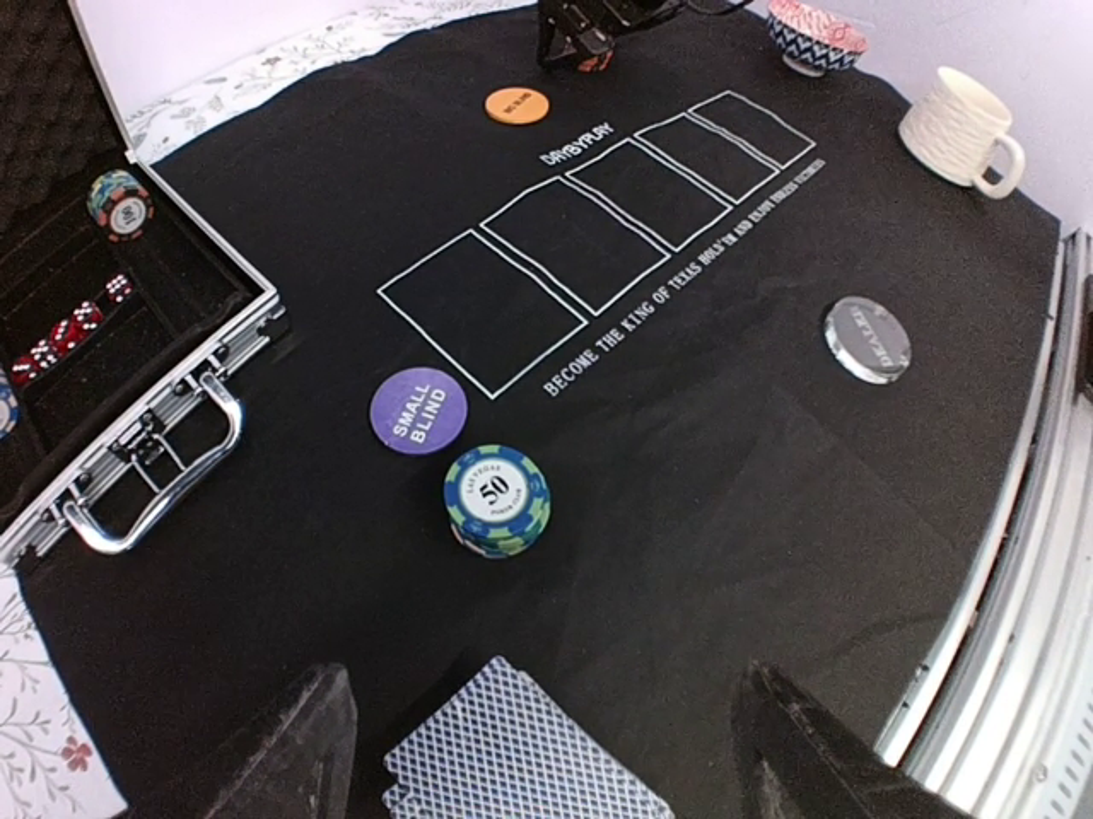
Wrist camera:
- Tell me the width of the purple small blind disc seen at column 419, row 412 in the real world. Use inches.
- Approximately 1.9 in
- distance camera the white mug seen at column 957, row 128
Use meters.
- Approximately 0.402 m
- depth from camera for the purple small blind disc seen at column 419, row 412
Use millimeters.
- Approximately 274 mm
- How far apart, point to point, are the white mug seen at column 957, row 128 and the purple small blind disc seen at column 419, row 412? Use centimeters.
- Approximately 52.8 cm
